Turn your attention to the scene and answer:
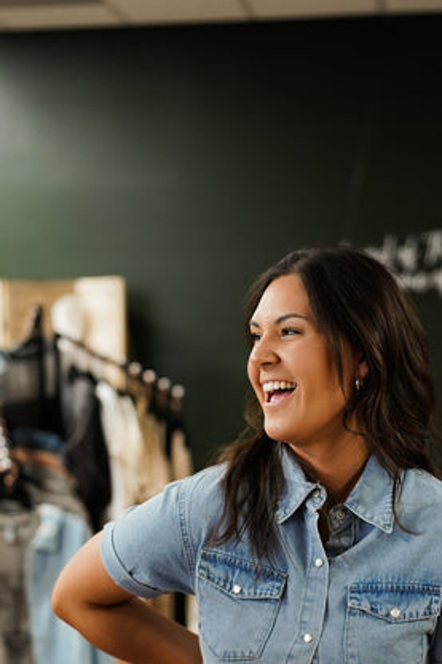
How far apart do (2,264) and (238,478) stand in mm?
5028

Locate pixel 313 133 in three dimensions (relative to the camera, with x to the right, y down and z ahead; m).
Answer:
(0.46, -0.99, 6.10)

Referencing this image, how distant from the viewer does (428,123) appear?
6.02m

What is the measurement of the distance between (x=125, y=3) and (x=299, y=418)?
455 centimetres

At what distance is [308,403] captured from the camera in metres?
1.39

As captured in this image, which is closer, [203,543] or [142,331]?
[203,543]

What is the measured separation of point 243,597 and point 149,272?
4.88m

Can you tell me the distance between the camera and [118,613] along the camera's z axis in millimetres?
1645

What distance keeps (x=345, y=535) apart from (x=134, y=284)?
4.87 meters

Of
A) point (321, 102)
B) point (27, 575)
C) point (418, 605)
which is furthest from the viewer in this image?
point (321, 102)

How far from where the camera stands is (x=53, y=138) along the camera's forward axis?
628 centimetres

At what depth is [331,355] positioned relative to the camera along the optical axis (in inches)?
54.6

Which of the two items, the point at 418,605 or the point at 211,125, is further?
the point at 211,125

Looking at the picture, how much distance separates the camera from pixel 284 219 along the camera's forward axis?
6139mm

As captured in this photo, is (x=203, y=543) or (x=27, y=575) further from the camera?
(x=27, y=575)

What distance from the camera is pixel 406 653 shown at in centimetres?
134

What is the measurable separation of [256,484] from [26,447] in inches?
90.0

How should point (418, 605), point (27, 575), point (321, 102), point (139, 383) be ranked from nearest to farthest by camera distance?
point (418, 605)
point (27, 575)
point (139, 383)
point (321, 102)

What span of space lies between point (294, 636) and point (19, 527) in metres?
2.23

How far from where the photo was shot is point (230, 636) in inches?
54.6

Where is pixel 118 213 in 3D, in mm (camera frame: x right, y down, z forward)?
(-527, -608, 6229)

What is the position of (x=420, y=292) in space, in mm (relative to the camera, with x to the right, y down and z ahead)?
(1006, -194, 6050)

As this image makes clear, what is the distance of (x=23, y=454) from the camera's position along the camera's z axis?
3.61 meters
